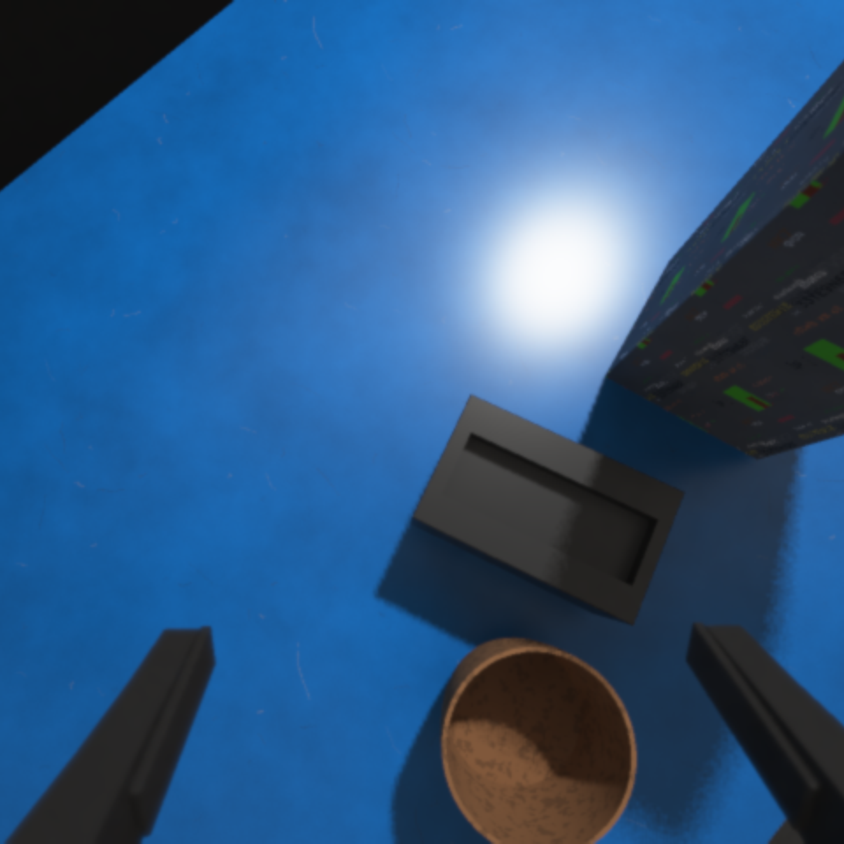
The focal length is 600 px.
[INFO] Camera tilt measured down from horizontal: 77 deg
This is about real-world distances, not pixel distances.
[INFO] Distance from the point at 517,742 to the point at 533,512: 4.5 in
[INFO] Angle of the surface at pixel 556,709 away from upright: 90 deg
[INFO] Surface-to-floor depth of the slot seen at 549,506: 0.4 in
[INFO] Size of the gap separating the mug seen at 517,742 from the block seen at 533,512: 0.9 in
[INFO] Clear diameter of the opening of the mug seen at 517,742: 2.8 in
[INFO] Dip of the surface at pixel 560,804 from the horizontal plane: 86 deg
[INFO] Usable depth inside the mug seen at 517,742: 2.3 in
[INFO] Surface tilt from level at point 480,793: 86 deg
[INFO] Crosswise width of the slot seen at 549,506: 1.2 in
